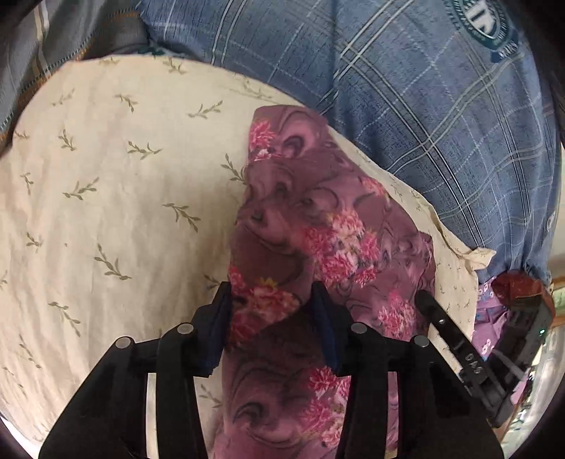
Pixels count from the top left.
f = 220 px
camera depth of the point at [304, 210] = 11.4 centimeters
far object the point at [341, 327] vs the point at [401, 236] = the point at [401, 236]
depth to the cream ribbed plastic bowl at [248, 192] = can't see any cream ribbed plastic bowl
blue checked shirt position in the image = [423, 88]
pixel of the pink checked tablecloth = not found
